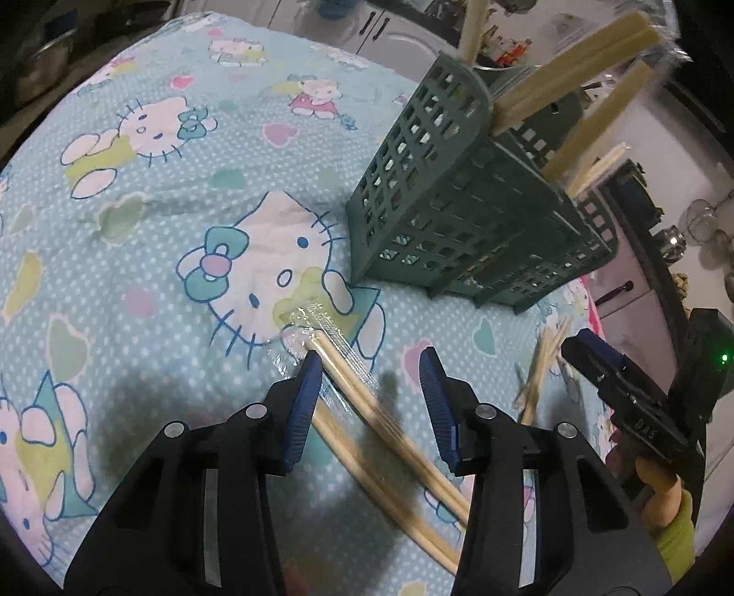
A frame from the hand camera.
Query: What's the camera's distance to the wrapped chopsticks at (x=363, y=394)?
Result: 13.1 centimeters.
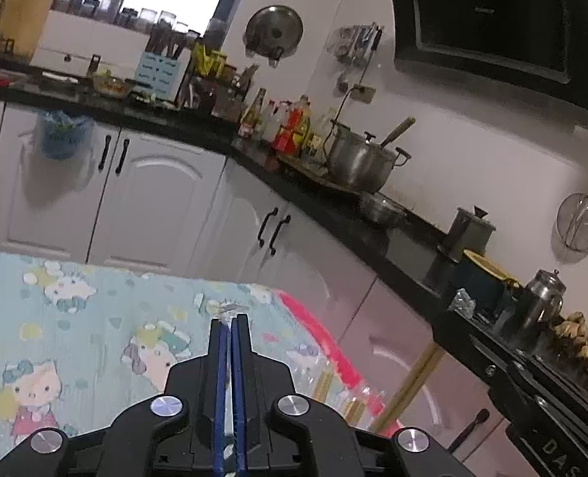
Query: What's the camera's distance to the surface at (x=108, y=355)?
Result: 41.8 centimeters.
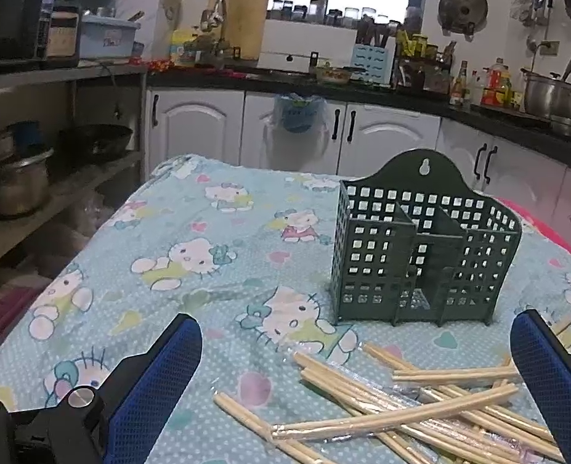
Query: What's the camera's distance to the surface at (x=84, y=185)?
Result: 108.2 centimeters.
